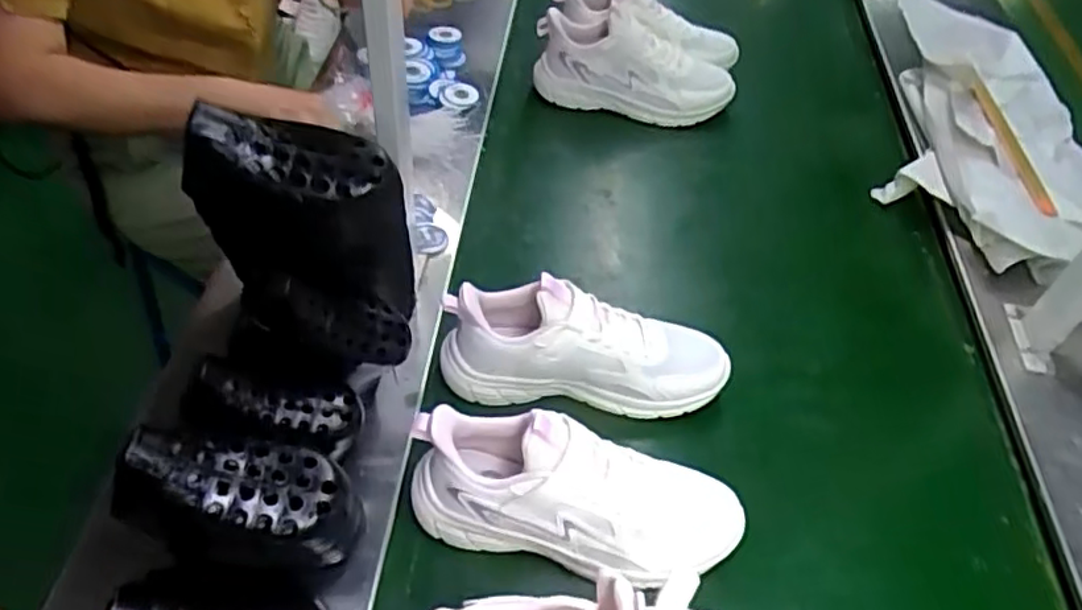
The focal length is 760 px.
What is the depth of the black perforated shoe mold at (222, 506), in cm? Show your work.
Opposite edges: (114, 486), (362, 517)
Physical size ≈ 16.6 cm
Apparent size = √((362 − 114)² + (517 − 486)²) = 250 px
Depth = focal length × physical size ÷ apparent size = 760 × 16.6 ÷ 250 = 50.5 cm
